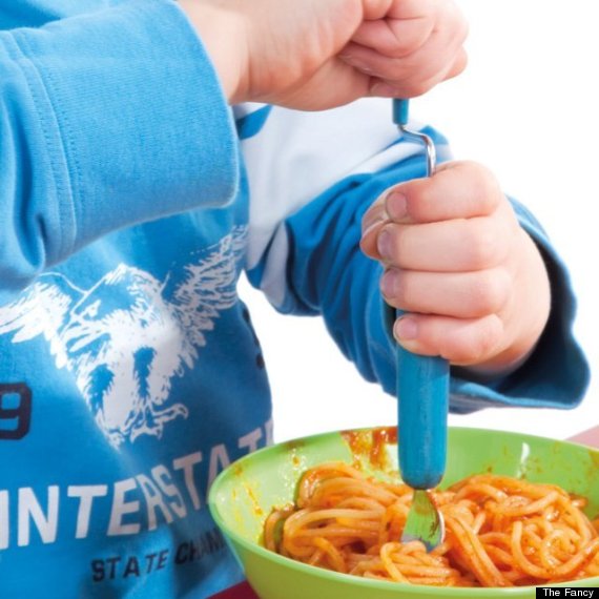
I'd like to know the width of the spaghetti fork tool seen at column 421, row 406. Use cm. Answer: 1.9cm
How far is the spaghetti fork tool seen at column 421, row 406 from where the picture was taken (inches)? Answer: 28.8in
